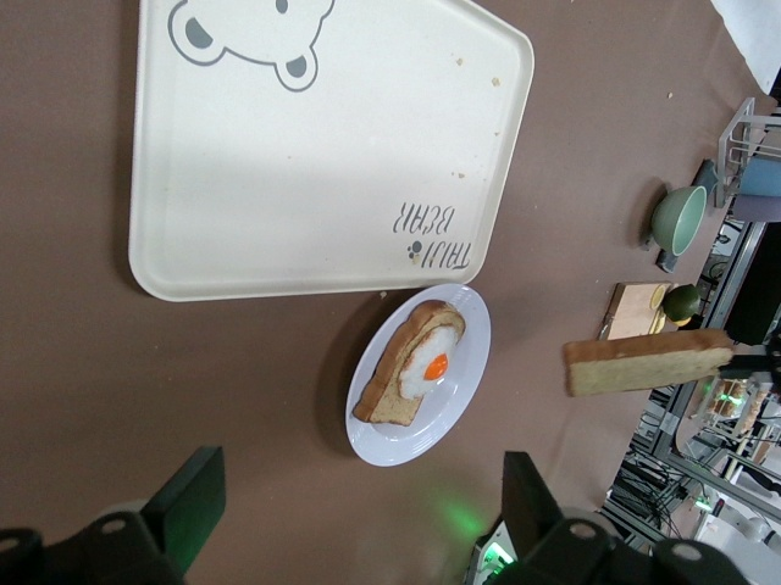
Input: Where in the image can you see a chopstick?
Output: not in the image
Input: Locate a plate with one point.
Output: (430, 433)
